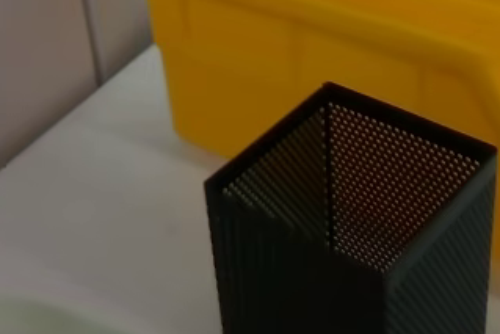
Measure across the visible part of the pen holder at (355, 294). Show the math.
True size ≈ 9.7 cm
Opposite edges: (212, 250), (491, 250)
Apparent size = 491 - 212 = 279 px
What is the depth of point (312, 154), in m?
0.36
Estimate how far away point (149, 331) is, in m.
0.40
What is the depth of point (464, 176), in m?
0.33
